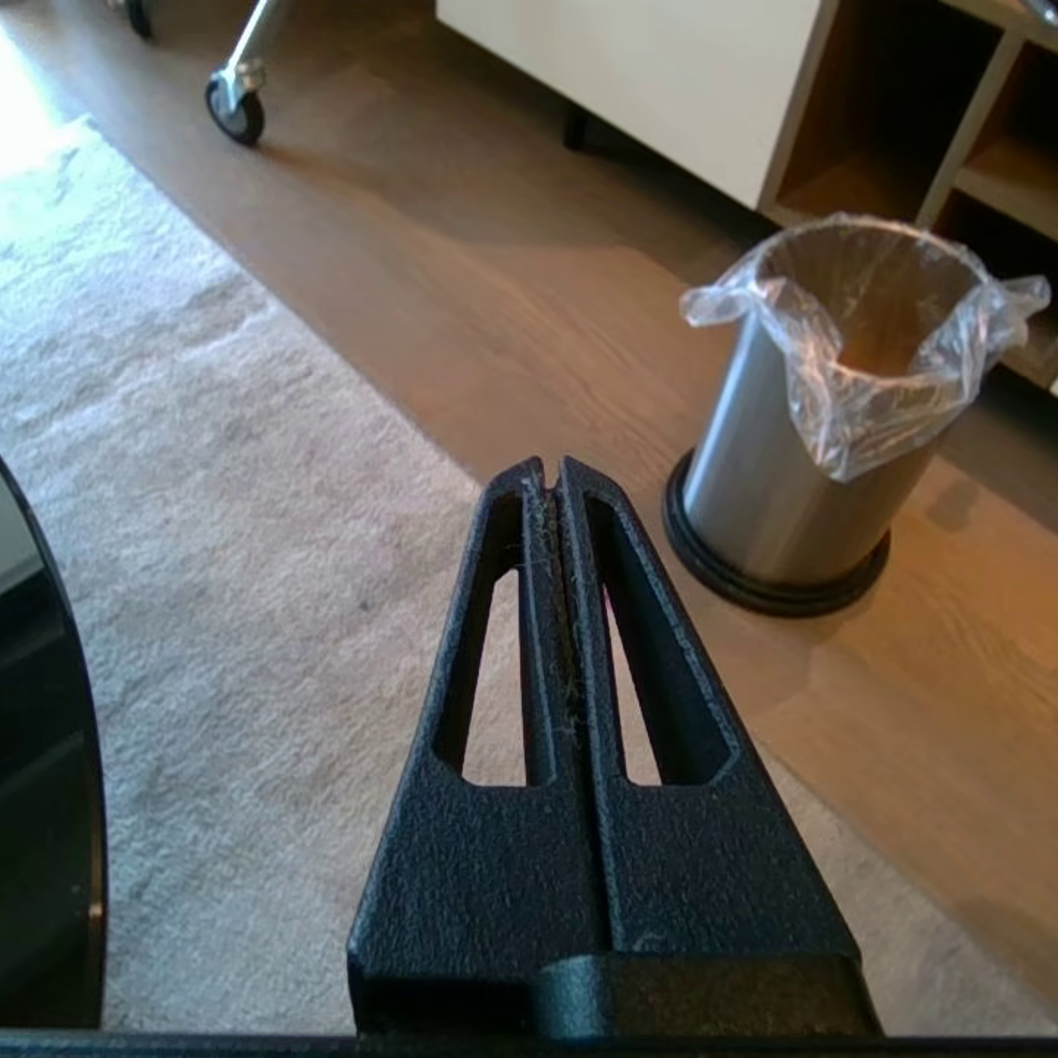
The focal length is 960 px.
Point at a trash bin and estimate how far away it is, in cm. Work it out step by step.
Location: (875, 310)
Opposite edges: (695, 573), (911, 228)
Span in pixels = √((911 − 695)² + (573 − 228)²) = 407 px
Physical span ≈ 36.3 cm
Distance = focal length × physical span ÷ span in pixels = 960 × 36.3 ÷ 407 = 85.6 cm
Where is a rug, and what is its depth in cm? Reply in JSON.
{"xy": [254, 509], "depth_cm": 99.5}
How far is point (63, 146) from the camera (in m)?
1.382
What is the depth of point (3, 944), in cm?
31.9
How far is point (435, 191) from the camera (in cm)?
134.3
